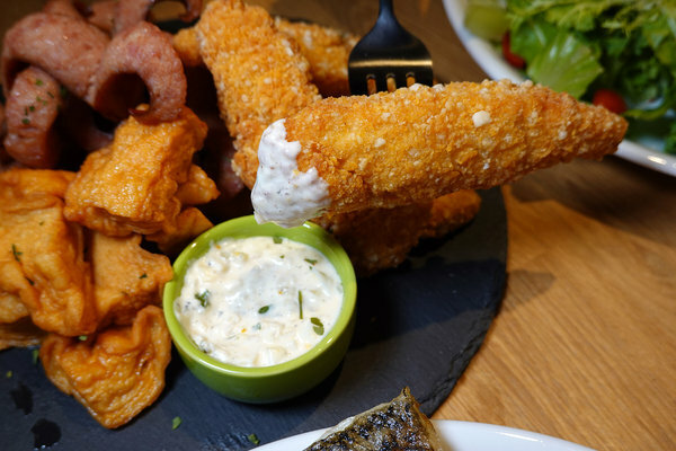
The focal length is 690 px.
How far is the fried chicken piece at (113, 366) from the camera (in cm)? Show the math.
Edge pixels: (45, 375), (171, 337)
Real size ≈ 5.1 cm
Size in the image = √((171 - 45)² + (375 - 337)²) = 132 px
Depth = focal length × real size / size in the image = 690 × 5.1 / 132 = 26.7 cm
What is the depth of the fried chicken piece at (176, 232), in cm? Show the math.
Edge pixels: (156, 247), (204, 214)
Real size ≈ 2.5 cm
Size in the image = √((204 - 156)² + (247 - 214)²) = 58 px
Depth = focal length × real size / size in the image = 690 × 2.5 / 58 = 29.7 cm
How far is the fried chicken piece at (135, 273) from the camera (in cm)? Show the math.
Edge pixels: (130, 236), (129, 323)
Real size ≈ 3.6 cm
Size in the image = √((130 - 129)² + (323 - 236)²) = 87 px
Depth = focal length × real size / size in the image = 690 × 3.6 / 87 = 28.6 cm
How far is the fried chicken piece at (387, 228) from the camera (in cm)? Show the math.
Edge pixels: (319, 225), (479, 195)
Real size ≈ 7.4 cm
Size in the image = √((479 - 319)² + (225 - 195)²) = 163 px
Depth = focal length × real size / size in the image = 690 × 7.4 / 163 = 31.3 cm
